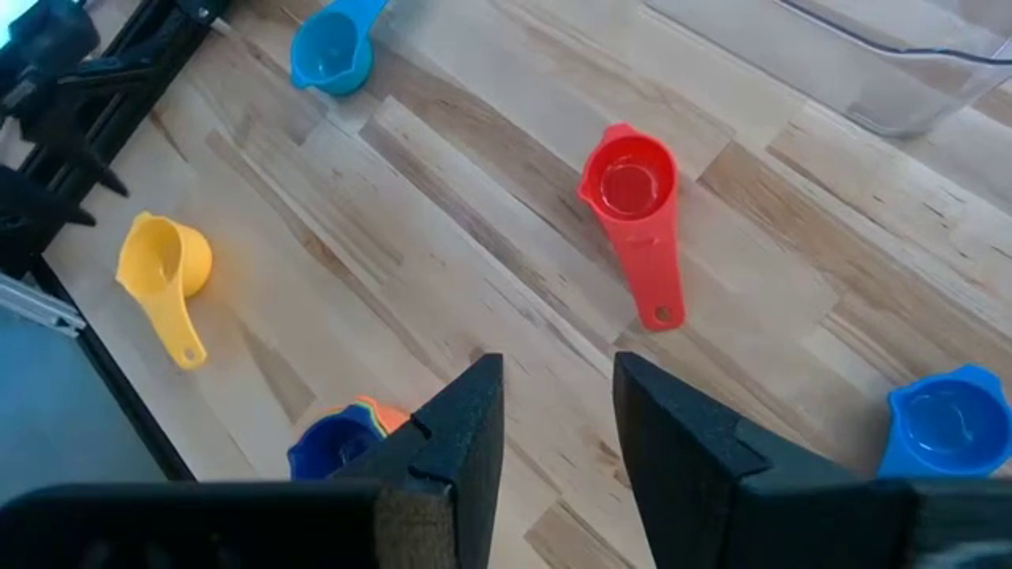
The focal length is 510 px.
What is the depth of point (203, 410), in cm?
44.6
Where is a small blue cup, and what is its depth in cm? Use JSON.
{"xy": [944, 419], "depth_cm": 28.4}
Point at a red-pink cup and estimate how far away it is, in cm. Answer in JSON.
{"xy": [634, 214], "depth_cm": 35.1}
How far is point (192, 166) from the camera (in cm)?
49.2
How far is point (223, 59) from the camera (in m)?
0.499
